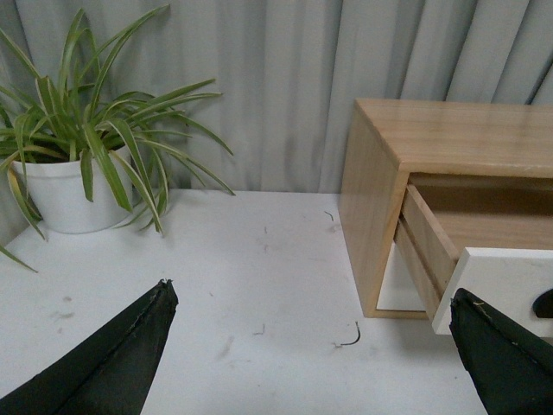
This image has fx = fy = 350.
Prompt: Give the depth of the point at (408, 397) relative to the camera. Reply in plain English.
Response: 13.6 in or so.

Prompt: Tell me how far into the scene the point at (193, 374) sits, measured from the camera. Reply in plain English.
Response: Depth: 14.2 in.

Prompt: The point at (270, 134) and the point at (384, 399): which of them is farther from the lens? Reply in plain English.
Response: The point at (270, 134) lies farther out.

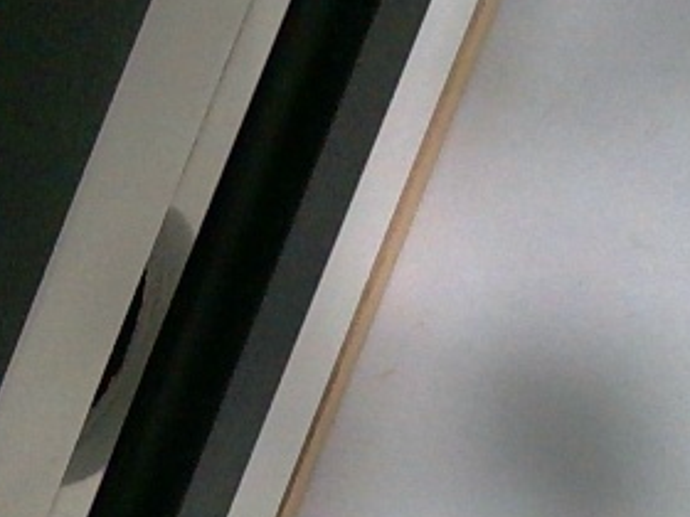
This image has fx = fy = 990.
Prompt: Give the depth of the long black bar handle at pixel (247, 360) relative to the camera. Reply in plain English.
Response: 3.5 in or so.

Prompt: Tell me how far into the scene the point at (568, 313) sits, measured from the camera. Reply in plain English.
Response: Depth: 9.0 in.

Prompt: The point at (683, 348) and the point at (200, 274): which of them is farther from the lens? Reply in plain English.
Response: The point at (683, 348) lies farther out.

